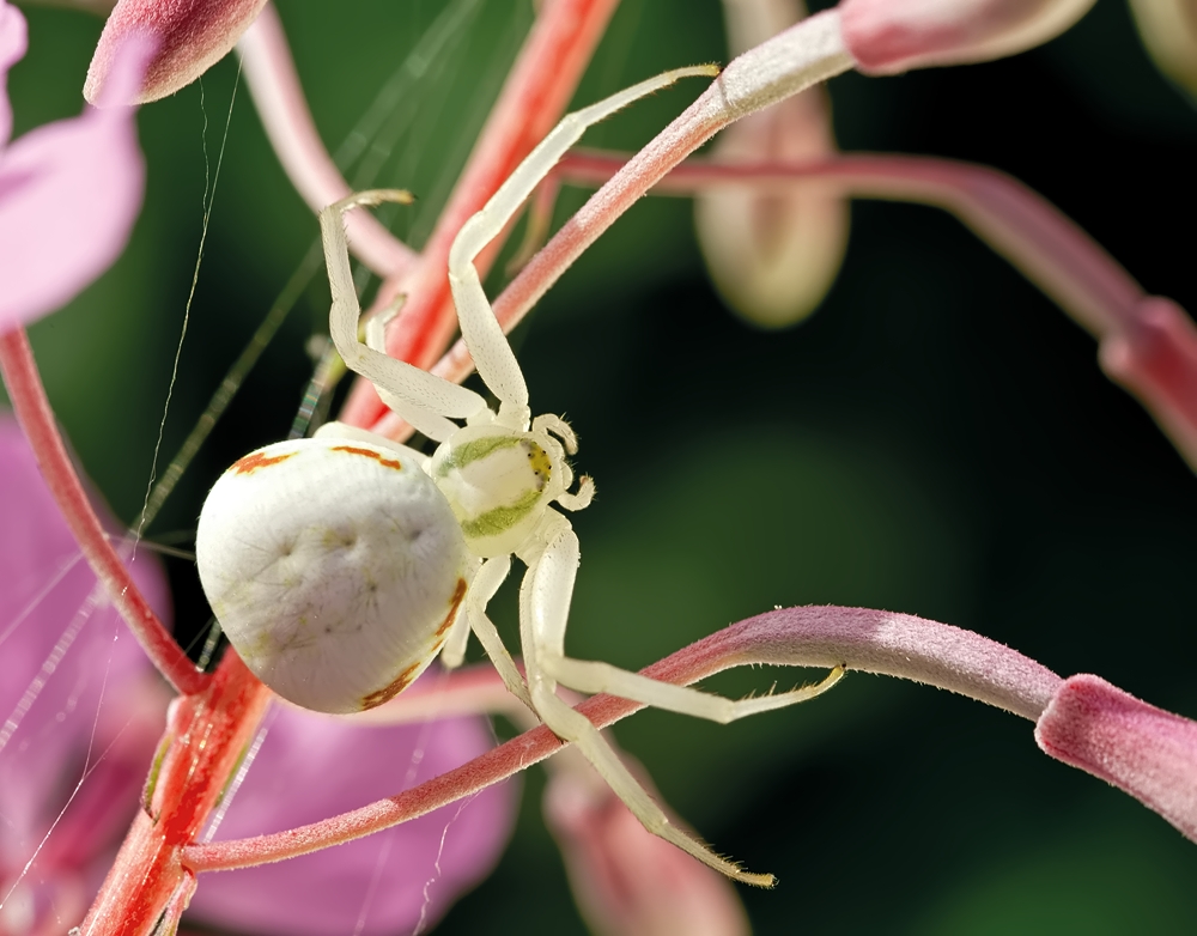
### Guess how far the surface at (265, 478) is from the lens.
65 millimeters

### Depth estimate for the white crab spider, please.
67 millimeters

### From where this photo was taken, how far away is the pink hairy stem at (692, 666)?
64 millimeters

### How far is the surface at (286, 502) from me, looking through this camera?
64 millimeters

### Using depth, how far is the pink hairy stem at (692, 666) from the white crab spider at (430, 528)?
8 millimeters

